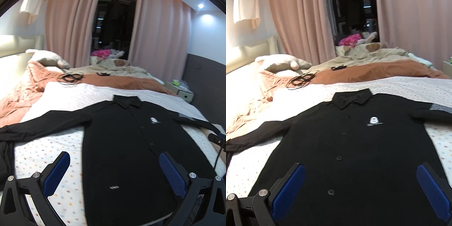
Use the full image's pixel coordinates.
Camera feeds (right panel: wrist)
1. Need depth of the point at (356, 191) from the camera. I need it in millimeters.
243 millimeters, roughly.
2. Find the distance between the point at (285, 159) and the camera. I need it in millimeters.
Looks like 379 millimeters.
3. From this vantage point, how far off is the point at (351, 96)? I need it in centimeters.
Maybe 66.5 centimeters.
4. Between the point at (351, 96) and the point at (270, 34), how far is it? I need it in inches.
It's about 71.7 inches.
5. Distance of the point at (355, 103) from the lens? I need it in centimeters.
Somewhere near 60.2 centimeters.
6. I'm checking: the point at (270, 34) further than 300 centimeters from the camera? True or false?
False
